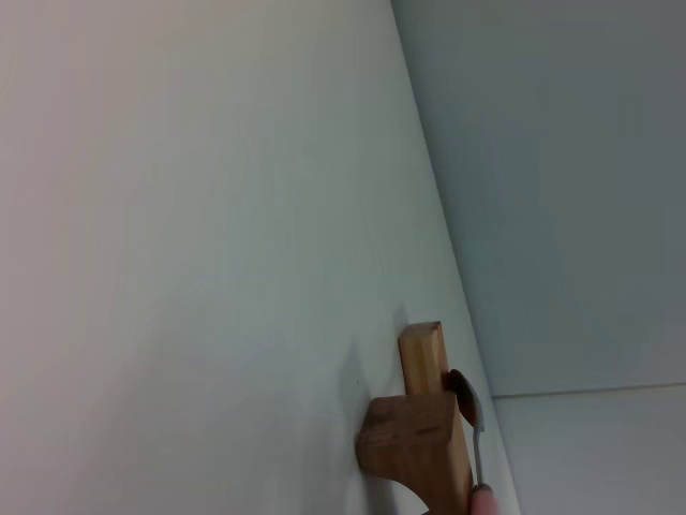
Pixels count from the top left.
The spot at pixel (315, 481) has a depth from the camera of 16.6 centimeters.
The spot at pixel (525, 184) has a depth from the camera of 48.2 centimeters.
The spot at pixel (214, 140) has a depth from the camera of 13.9 centimeters.
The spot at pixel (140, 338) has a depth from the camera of 10.4 centimeters.
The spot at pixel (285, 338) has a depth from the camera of 16.1 centimeters.
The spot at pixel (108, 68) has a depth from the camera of 10.6 centimeters.
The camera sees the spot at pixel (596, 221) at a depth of 49.5 centimeters.
